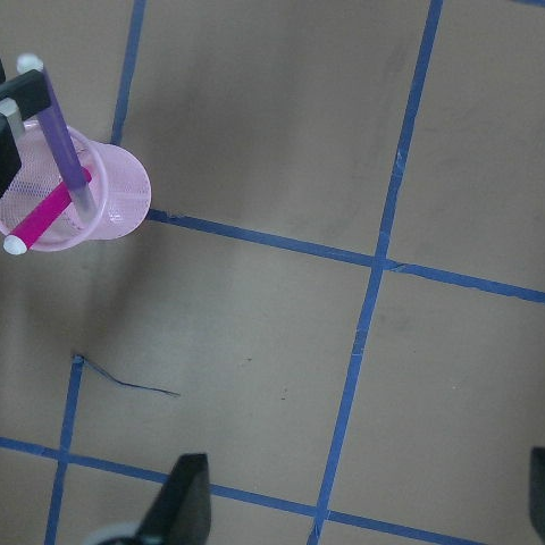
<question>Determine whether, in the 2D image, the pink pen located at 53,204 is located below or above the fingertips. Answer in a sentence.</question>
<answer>In the 2D image, the pink pen located at 53,204 is above the fingertips.</answer>
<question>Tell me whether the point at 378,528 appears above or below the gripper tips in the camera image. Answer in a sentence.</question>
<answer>In the camera image, the point at 378,528 is below the gripper tips.</answer>
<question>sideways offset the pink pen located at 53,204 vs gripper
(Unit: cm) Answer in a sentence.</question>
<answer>Measured sideways from the fingers, the position of the pink pen located at 53,204 is 20.1 centimetres left.</answer>
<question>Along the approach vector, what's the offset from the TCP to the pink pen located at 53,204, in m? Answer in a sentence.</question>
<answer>In the pointing direction, the distance still to close between the jaws and the pink pen located at 53,204 is 0.214 metres.</answer>
